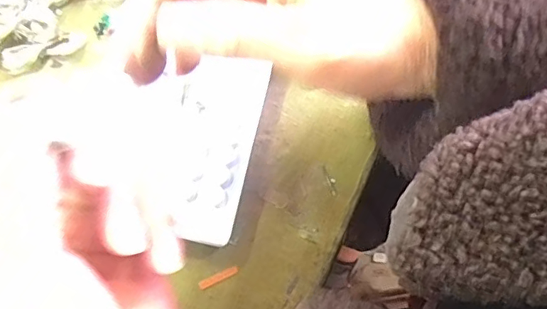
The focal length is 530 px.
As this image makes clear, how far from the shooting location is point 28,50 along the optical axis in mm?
324

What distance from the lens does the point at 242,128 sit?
0.29m

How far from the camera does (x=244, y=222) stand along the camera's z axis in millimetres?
297

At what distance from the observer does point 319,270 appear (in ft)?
0.94

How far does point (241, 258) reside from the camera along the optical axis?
0.29 m

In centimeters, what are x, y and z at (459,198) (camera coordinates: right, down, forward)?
(5.9, 1.4, 16.6)

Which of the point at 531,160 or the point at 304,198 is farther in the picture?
the point at 304,198

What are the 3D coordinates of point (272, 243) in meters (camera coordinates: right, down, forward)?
(-0.001, 0.050, 0.293)

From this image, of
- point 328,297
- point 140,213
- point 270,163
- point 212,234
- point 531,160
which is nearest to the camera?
point 531,160

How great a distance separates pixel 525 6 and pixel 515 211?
0.08 m

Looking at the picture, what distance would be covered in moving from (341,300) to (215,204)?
0.09 meters

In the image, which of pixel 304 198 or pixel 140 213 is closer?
pixel 140 213

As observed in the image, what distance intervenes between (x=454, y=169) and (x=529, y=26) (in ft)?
0.23

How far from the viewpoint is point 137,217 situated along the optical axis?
0.19m

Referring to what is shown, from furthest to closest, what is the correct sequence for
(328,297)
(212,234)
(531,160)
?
(212,234) → (328,297) → (531,160)

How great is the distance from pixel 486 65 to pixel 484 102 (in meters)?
0.02

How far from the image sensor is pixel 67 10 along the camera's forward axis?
13.51 inches

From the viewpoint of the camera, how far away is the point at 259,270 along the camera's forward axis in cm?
28.9

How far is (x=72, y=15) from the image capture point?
1.120 ft

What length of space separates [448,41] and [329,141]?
123 mm

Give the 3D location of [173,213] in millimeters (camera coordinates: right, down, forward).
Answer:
(-53, 31, 278)

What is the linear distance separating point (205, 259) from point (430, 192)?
0.15 metres
